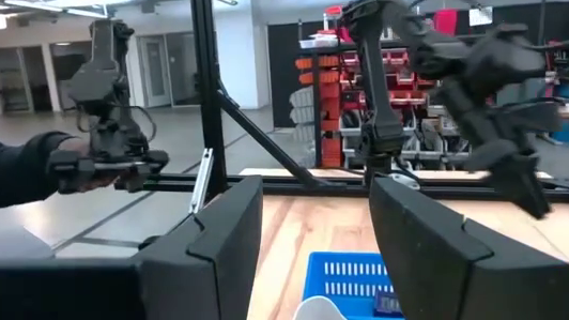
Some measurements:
Q: distance left right from fingers to the blue basket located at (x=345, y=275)? No need to be exact. Write numbers in words.
A: Right: sixty-five millimetres
Q: Up or down relative to the camera picture to get the arm pointing at the blue basket?
A: Down
Q: tcp to the blue basket along the approach axis, how far
No need to be exact. Write numbers in words.
A: Two hundred twenty-six millimetres
